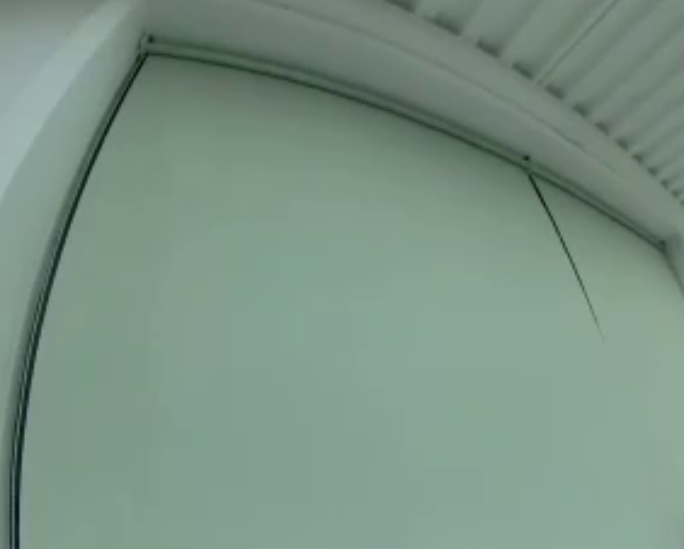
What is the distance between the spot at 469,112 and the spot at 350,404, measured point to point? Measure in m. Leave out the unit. 1.471
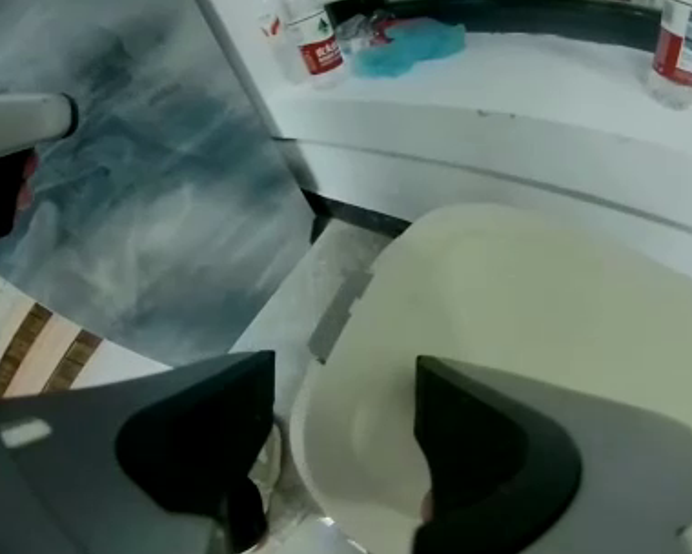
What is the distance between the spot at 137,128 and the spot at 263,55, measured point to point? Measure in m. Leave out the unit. 0.270
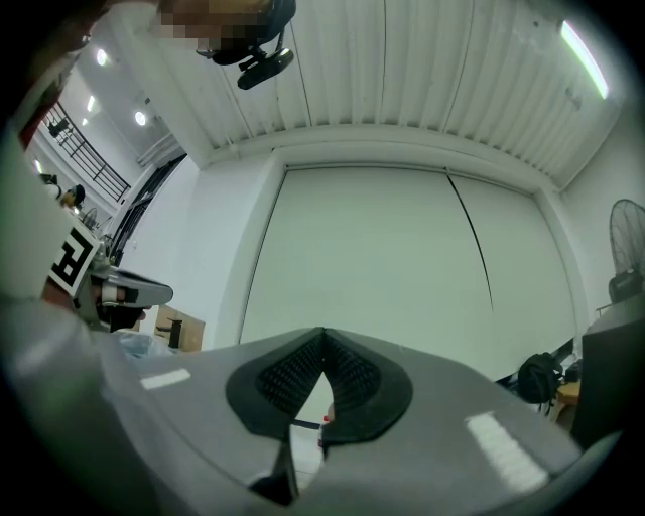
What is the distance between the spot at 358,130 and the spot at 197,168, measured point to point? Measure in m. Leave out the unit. 2.276
